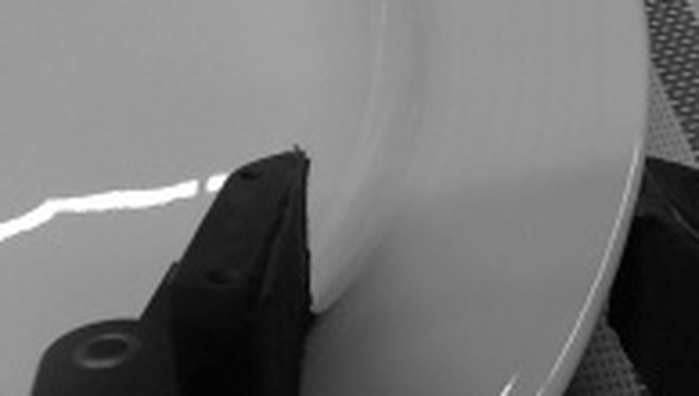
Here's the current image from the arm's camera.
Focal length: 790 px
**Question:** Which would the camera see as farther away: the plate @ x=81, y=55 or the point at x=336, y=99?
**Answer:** the plate @ x=81, y=55

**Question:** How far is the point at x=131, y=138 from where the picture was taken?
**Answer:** 0.147 metres

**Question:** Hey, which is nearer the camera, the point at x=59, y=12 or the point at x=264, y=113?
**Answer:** the point at x=264, y=113

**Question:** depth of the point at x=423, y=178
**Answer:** 0.093 metres

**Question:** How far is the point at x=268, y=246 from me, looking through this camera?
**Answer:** 0.075 metres

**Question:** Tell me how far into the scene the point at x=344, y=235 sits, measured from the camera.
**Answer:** 0.106 metres

